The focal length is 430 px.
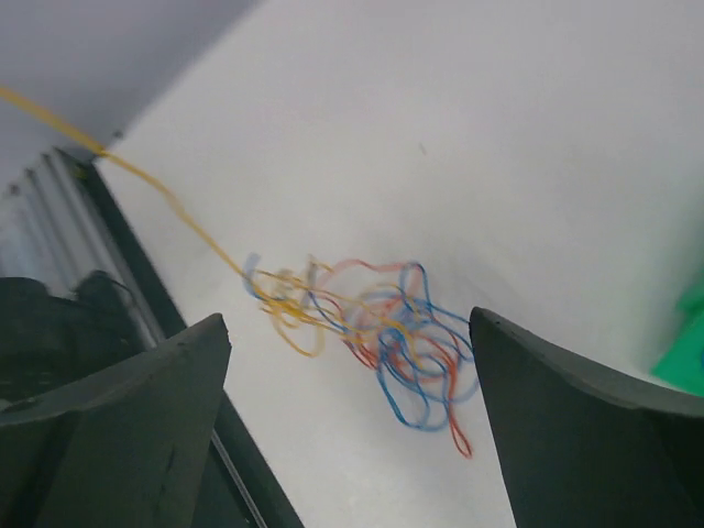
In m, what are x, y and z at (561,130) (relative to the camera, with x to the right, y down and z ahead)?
(0.166, -0.111, 0.339)

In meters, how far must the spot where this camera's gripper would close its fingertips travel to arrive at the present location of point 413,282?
0.203

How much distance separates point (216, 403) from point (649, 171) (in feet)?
1.094

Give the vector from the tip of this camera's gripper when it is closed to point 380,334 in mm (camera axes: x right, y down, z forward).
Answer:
(23, 34, 195)

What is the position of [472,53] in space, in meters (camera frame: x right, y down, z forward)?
(0.107, -0.195, 0.383)

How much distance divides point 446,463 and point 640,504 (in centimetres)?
26.1

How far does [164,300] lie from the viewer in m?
0.426

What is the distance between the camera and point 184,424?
0.109 meters

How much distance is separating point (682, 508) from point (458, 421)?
0.264 metres

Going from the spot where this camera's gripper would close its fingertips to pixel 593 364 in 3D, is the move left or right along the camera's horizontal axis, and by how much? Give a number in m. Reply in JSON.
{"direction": "right", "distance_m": 0.055}

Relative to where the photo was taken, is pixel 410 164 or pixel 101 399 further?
pixel 410 164

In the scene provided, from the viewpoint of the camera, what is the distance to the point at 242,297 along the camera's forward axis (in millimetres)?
396

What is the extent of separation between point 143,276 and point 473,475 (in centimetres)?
36.2

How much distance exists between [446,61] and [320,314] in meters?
0.256

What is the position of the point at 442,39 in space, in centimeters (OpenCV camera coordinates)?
(8.3, -21.5, 39.8)

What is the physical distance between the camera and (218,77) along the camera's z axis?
0.483 metres

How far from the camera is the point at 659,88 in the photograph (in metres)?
0.323

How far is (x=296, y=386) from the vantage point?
356mm

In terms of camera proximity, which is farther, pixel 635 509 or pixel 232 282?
pixel 232 282

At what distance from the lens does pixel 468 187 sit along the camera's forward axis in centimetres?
35.2

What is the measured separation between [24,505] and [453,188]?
338 millimetres

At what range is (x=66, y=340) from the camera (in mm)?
337

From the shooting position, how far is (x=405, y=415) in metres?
0.322

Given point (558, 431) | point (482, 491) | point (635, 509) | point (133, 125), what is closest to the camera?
point (635, 509)

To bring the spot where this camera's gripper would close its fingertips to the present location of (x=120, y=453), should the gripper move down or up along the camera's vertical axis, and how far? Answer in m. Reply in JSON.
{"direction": "down", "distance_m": 0.017}

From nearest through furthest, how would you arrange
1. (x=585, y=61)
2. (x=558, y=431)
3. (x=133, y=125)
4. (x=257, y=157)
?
(x=558, y=431) → (x=585, y=61) → (x=257, y=157) → (x=133, y=125)

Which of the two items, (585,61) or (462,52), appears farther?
(462,52)
